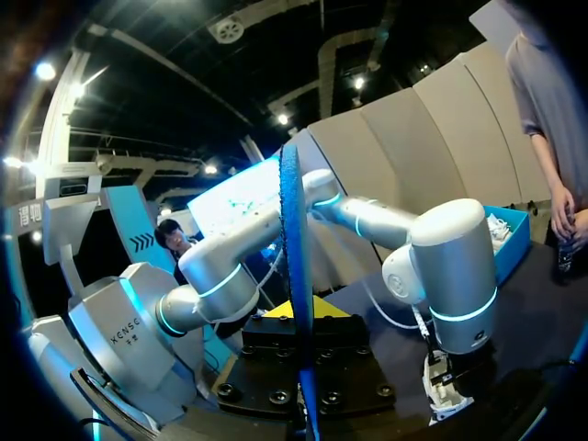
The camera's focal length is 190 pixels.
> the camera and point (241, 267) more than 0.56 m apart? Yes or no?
no
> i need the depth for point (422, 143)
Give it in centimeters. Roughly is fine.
around 178 cm
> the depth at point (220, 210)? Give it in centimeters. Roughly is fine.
around 172 cm
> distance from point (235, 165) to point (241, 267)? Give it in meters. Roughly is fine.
around 5.71 m
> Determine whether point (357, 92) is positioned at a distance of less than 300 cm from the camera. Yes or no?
no
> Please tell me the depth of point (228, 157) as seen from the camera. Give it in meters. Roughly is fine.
around 5.30 m
